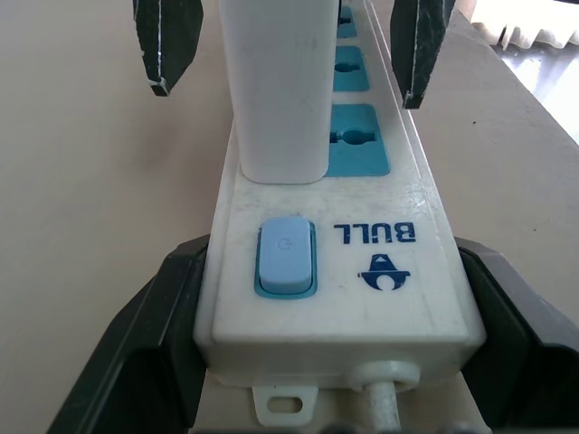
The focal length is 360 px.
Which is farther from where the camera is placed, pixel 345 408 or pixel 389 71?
pixel 389 71

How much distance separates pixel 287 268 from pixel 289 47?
4.3cm

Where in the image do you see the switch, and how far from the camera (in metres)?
[287, 258], 0.074 metres

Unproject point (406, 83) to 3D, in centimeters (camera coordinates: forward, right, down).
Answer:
(9.6, 3.2, -3.7)

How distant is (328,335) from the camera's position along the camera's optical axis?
2.62 inches

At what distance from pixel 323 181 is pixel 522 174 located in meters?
0.101

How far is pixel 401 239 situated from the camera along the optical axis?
7.9 cm

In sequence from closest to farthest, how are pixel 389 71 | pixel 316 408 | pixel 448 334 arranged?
pixel 448 334
pixel 316 408
pixel 389 71

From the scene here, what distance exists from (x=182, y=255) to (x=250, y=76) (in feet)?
0.137

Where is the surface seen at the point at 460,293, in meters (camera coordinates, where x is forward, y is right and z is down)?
(0.070, 0.034, 0.015)

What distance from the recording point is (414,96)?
95 millimetres

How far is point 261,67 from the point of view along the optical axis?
0.071m

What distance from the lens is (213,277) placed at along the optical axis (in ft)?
0.246

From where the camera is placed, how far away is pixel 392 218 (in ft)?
0.271

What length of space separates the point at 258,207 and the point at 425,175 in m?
0.044

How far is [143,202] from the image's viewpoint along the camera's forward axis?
13.1 centimetres

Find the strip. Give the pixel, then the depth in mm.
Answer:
(389, 299), 71 mm

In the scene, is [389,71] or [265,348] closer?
[265,348]

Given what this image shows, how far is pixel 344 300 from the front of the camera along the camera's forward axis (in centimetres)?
7.1
